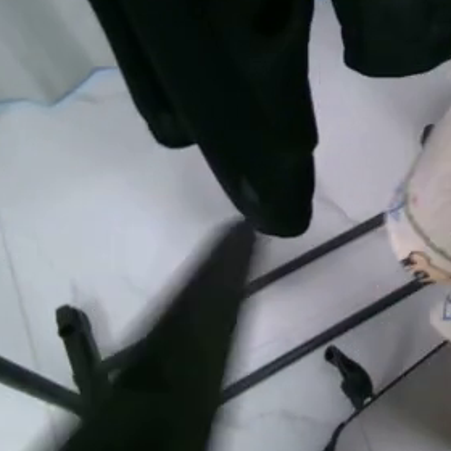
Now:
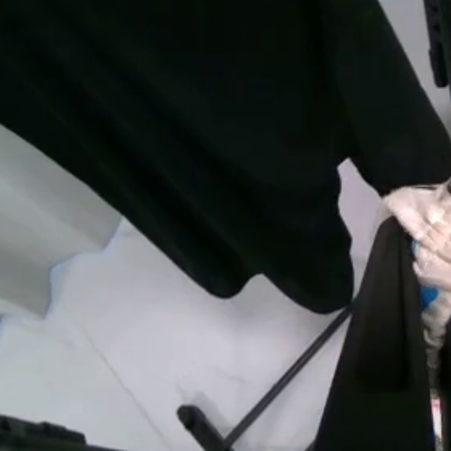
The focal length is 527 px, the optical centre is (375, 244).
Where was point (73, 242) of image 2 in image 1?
[18, 84]
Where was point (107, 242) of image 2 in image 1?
[60, 99]
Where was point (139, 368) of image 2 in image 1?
[36, 247]
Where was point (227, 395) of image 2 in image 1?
[126, 311]
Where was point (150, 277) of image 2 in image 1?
[92, 152]
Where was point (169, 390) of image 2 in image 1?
[61, 284]
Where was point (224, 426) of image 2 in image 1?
[107, 345]
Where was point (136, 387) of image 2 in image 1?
[23, 268]
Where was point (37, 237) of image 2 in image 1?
out of view
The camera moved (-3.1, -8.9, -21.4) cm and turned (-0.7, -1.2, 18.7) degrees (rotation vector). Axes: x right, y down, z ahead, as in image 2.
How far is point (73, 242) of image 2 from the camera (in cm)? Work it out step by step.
In image 1: (18, 84)
Lens distortion: too large to triangulate
Depth by eye ≈ 128.5 cm
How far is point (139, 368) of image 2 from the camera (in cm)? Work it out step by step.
In image 1: (36, 247)
Lens distortion: small
Without the rotation = (36, 247) rotated by (0.7, 1.2, -18.7) degrees = (69, 346)
Disparity in x = 69 − 139 = -70 px
Pixels from centre = 69 − 375 = -306 px
Depth = (focal length × move right − pixels from centre × move ahead) / disparity = (527 × (-3.1) − (-306) × (-21.4)) / (-70) = (-1633.7 − 6548.4) / (-70) = -8182.1 / (-70) = 116.9 cm
